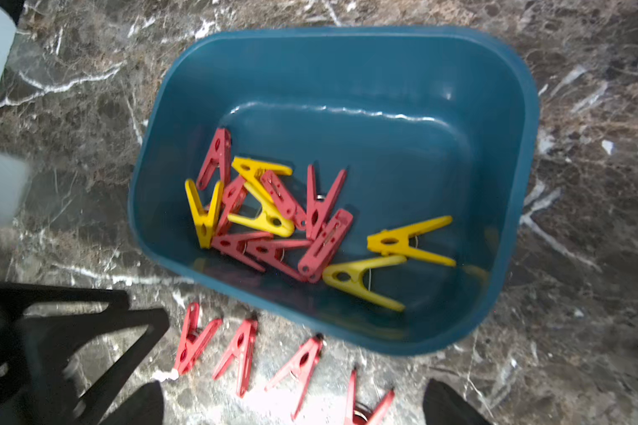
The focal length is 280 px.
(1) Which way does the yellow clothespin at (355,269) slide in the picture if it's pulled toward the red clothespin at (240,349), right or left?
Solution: left
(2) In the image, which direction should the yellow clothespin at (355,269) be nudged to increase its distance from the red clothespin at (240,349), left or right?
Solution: right
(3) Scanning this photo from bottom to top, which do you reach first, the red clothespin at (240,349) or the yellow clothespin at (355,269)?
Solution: the red clothespin
